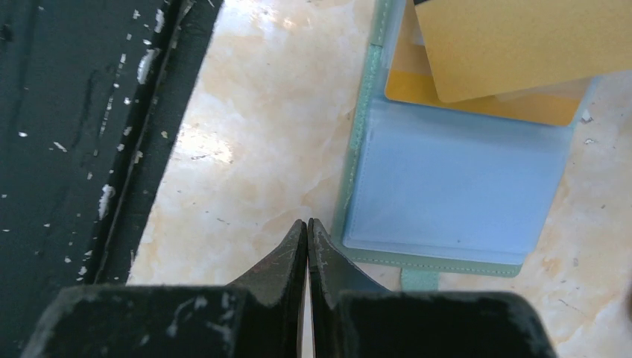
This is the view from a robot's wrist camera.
### Okay, the spot at pixel x=228, y=144 versus the spot at pixel x=434, y=286: which one's closer to the camera?
spot at pixel x=228, y=144

### Please report the distance between the lens and the spot at pixel x=232, y=171. (Unit: cm) No need to be exact. Digits only.
15

### As seen in the photo, which lies farther from the camera: the spot at pixel x=511, y=95 or the spot at pixel x=138, y=253?
spot at pixel x=138, y=253

### Tell me which of the spot at pixel x=138, y=75 and the spot at pixel x=530, y=147 sits nearer to the lens.
spot at pixel x=138, y=75

### Between the spot at pixel x=434, y=286 and the spot at pixel x=228, y=144, what's the distance (cm)? No need to be exact. Digits only.
13

